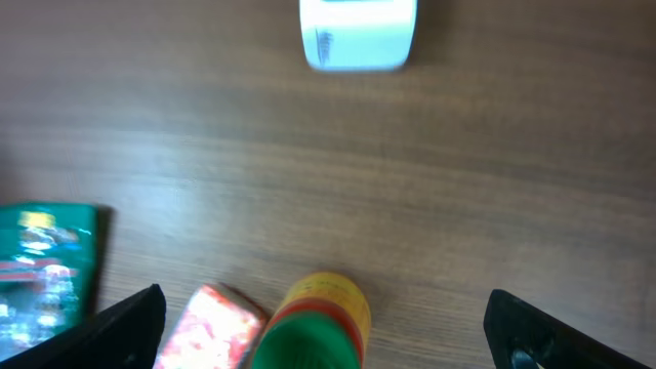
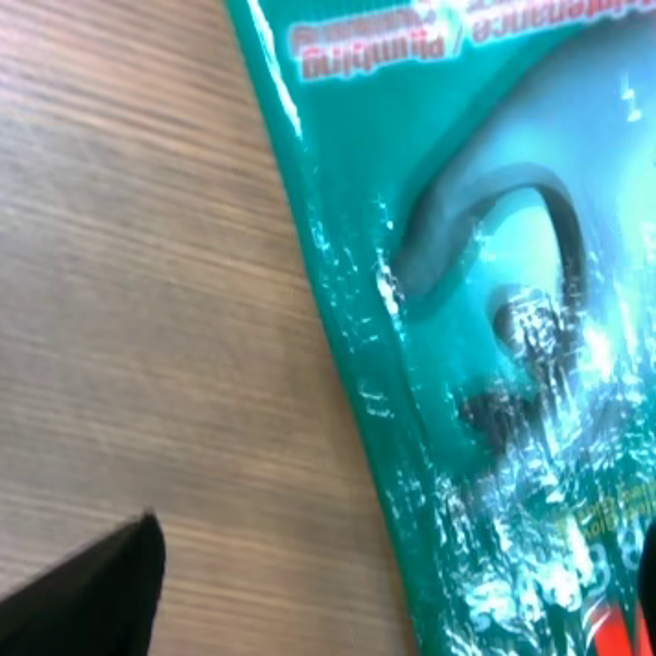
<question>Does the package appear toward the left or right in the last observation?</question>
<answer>Right</answer>
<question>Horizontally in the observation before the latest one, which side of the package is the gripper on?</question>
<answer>Right</answer>
